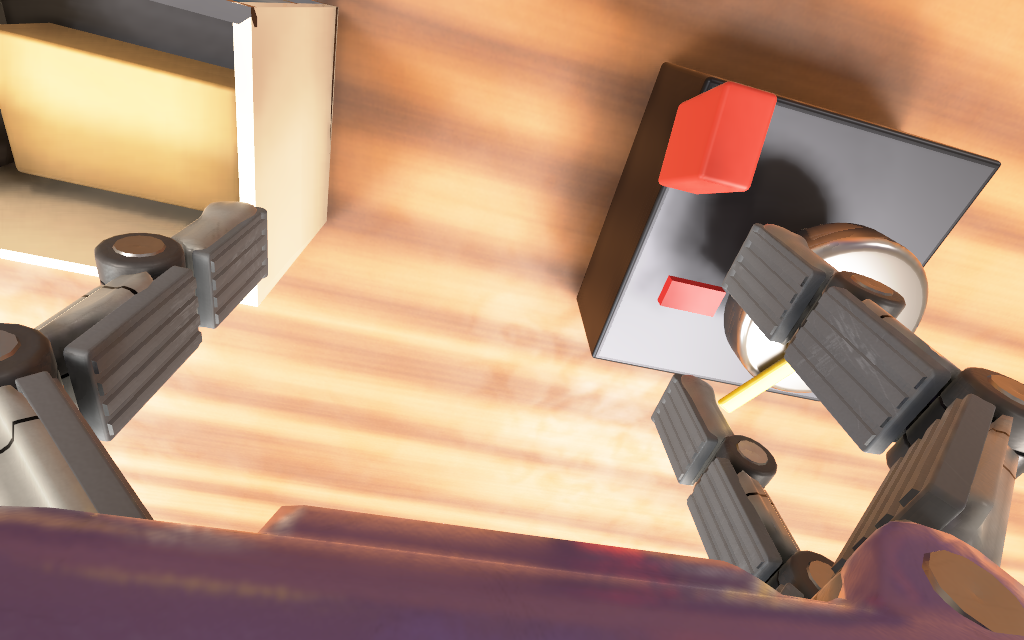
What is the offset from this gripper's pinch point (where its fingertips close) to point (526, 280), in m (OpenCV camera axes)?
(0.013, -0.014, 0.141)

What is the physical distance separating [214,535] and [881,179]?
0.248m

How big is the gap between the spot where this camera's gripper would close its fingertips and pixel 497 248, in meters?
0.134

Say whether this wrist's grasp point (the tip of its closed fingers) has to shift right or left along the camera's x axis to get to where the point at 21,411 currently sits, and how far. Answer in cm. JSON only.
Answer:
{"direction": "left", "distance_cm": 6.0}

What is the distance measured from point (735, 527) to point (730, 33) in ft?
0.693

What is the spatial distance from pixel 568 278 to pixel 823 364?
0.623 ft

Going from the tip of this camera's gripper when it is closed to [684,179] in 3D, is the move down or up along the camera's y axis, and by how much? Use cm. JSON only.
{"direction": "up", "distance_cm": 3.8}

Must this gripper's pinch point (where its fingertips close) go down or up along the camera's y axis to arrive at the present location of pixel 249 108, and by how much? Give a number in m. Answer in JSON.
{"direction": "up", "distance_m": 0.056}

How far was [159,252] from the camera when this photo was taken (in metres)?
0.101

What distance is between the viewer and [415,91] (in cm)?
23.3

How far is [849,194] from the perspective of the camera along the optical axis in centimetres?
20.3

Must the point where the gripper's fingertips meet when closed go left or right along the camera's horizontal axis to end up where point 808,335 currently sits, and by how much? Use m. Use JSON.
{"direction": "right", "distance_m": 0.070}

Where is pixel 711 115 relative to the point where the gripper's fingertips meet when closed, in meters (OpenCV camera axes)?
(0.067, -0.054, 0.008)

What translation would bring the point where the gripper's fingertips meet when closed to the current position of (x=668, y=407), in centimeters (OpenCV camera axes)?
(5.6, 3.8, 1.6)

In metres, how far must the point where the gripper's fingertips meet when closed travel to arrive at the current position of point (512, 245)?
0.133

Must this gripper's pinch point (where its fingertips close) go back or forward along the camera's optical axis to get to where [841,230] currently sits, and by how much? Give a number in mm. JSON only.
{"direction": "forward", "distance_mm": 26}

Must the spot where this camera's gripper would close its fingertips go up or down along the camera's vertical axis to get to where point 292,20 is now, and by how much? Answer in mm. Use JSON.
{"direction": "up", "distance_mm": 93}

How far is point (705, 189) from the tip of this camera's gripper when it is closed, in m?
0.084

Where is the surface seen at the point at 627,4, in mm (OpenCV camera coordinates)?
(50, -138, 217)

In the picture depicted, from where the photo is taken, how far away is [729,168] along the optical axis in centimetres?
15.5
